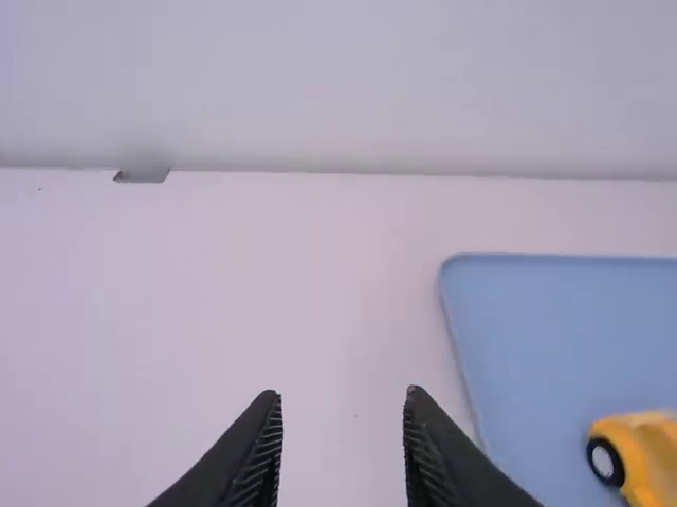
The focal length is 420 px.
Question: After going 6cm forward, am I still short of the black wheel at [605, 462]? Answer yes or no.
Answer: yes

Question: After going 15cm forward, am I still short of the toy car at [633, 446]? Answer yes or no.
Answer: no

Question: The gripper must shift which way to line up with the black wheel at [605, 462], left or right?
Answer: right

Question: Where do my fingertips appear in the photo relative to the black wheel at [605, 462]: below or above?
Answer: above

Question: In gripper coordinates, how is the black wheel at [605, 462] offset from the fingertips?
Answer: right by 16.6cm, then down by 15.5cm, then forward by 10.7cm

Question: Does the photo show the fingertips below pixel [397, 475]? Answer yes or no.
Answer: no

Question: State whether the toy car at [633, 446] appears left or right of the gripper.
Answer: right

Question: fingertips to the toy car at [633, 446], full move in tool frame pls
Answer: right by 17.0cm, then down by 13.1cm, then forward by 9.8cm

